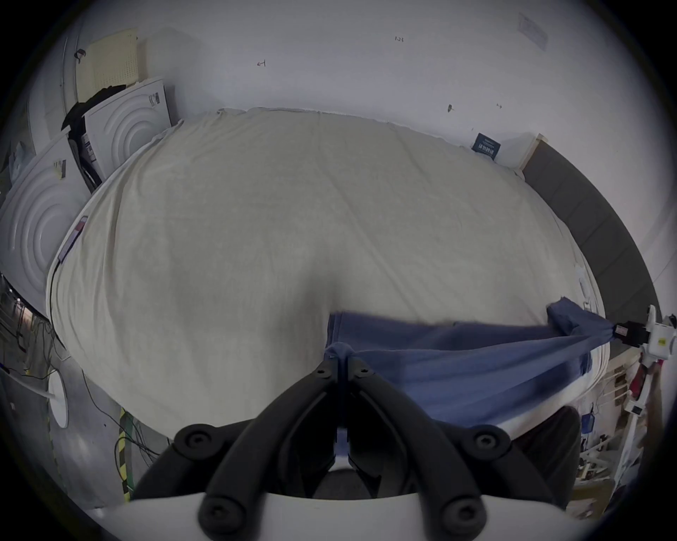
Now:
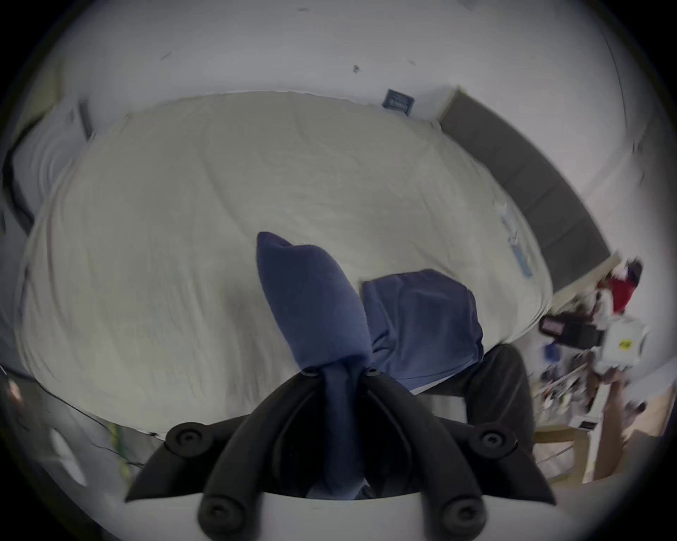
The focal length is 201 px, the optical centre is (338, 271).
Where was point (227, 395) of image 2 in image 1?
hidden
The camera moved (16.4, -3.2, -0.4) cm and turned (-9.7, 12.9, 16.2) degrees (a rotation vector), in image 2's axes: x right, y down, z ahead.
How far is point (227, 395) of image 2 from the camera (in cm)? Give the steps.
Match in image 1: hidden, so can't triangulate
Estimated depth ≈ 20.2 cm
